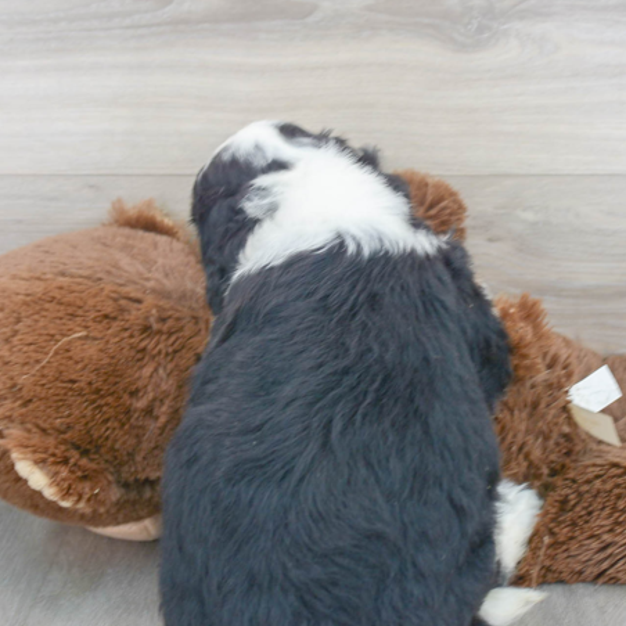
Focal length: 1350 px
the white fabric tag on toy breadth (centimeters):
2.5
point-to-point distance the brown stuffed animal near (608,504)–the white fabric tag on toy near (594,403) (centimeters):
5.0
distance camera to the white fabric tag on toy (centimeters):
67.4
